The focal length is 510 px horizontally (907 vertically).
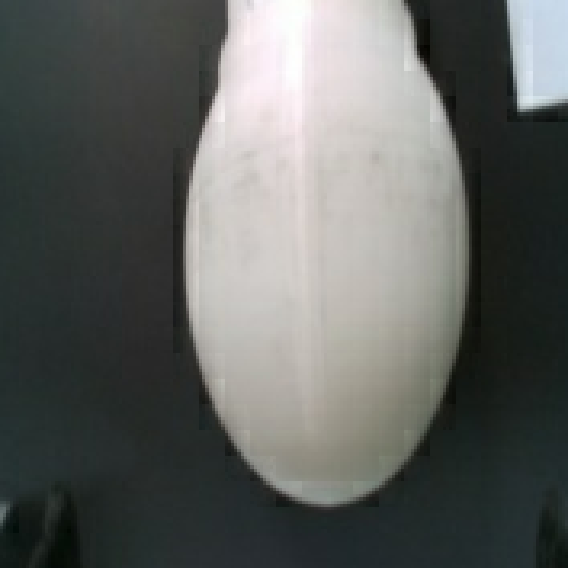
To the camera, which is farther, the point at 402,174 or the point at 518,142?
the point at 518,142

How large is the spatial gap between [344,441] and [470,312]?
0.067 m

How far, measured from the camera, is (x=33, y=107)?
5.87 inches

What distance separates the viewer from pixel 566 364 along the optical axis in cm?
14.1

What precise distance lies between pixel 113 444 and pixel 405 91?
100 millimetres

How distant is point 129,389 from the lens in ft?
0.477

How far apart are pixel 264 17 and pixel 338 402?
0.139 ft

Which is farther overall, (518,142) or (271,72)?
(518,142)

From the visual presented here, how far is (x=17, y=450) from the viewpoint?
0.480 ft

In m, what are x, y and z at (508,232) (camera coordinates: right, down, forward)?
(0.063, -0.008, 0.142)

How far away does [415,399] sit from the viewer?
92mm

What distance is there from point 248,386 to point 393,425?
0.086ft

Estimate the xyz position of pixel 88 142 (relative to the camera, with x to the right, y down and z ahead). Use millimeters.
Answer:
(-57, -23, 148)

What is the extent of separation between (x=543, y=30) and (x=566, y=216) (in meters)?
0.030

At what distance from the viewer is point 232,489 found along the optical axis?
143 millimetres

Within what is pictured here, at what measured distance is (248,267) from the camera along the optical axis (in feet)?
0.293

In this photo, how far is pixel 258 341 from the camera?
89 millimetres

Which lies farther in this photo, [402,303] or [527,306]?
[527,306]

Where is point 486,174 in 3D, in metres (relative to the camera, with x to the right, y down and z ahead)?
(0.057, -0.017, 0.143)

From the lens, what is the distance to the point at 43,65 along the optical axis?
0.490ft

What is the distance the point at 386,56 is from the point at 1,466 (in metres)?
0.125
